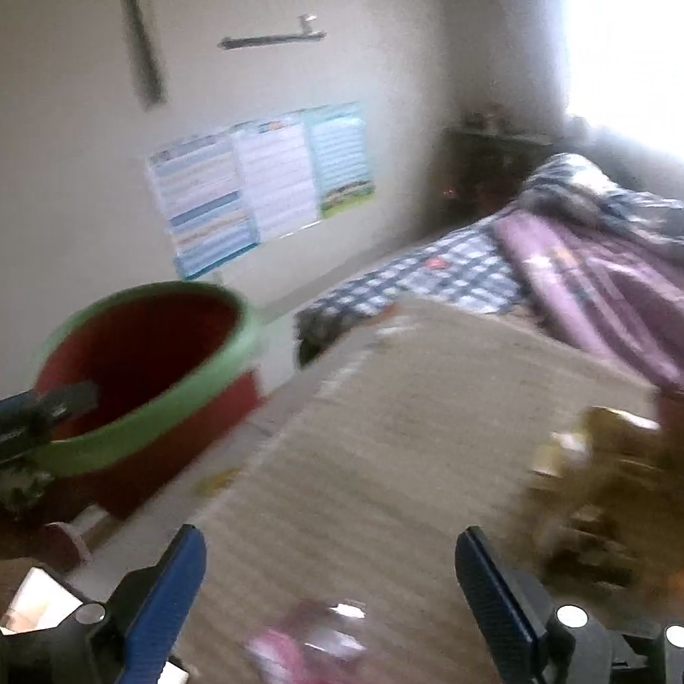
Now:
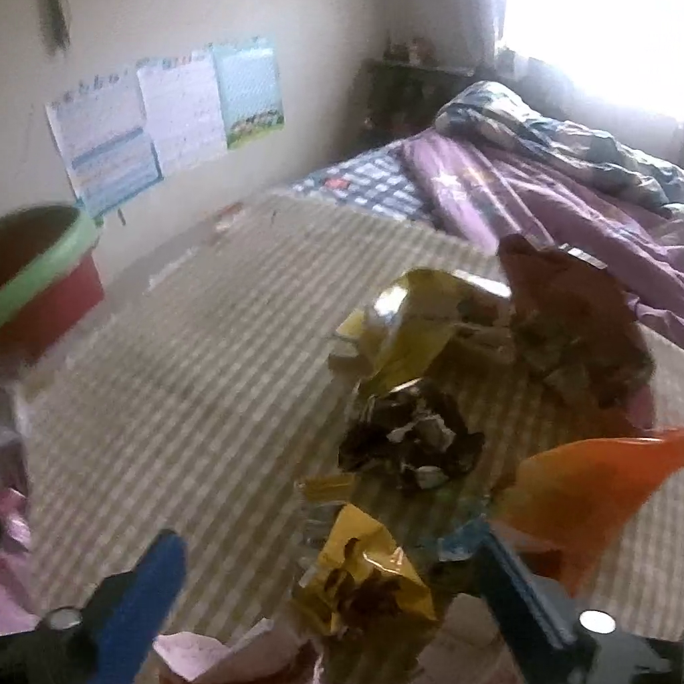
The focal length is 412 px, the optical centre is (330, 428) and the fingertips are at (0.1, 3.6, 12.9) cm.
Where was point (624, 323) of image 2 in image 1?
out of view
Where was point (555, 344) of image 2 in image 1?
out of view
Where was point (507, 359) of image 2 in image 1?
[654, 487]
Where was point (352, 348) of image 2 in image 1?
[552, 483]
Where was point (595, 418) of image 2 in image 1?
out of view
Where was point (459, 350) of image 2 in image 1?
[619, 480]
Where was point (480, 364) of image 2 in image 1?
[633, 491]
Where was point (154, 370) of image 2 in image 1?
[350, 480]
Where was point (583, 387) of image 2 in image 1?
out of view
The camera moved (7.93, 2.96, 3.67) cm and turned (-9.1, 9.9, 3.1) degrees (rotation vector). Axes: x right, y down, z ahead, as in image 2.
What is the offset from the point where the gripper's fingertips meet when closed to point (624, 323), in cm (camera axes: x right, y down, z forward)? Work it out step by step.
In image 1: out of view, so can't triangulate
Depth by eye: about 16.1 cm
Right of the camera: about 14.6 cm
Down from the camera: about -5.2 cm
Offset = (right, down, depth) - fingertips = (14.6, -5.2, 16.1) - (0.1, 3.6, 12.9) = (14.5, -8.8, 3.2) cm
Between the fingers? no
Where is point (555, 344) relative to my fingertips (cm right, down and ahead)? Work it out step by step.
In image 1: out of view, so can't triangulate
Depth by eye: about 20.2 cm
Right of the camera: about 12.6 cm
Down from the camera: about -4.7 cm
Offset = (right, down, depth) - fingertips = (12.6, -4.7, 20.2) - (0.1, 3.6, 12.9) = (12.5, -8.3, 7.3) cm
Between the fingers? no
